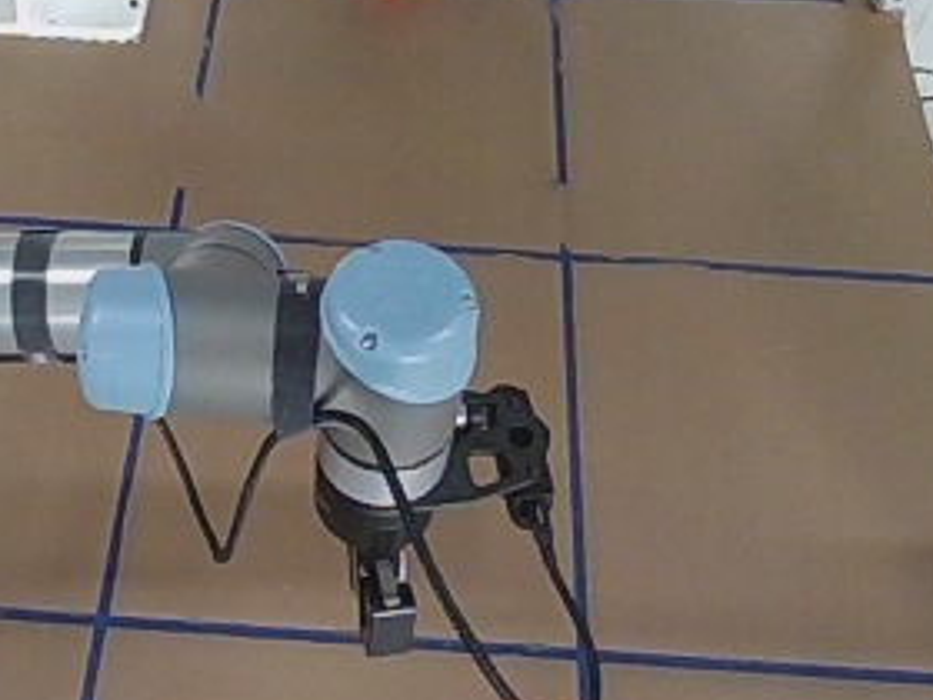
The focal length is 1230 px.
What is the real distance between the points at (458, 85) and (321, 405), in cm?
83.8
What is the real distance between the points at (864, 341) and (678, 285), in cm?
18.1
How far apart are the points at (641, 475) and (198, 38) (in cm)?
69.6
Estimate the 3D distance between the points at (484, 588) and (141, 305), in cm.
55.2
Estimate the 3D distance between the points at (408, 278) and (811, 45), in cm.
100.8
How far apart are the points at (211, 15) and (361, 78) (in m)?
0.202
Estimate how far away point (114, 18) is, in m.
1.410
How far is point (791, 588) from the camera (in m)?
1.040
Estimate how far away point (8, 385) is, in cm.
115.2
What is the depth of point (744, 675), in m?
0.996
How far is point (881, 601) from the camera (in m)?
1.033
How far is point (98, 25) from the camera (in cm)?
140.5
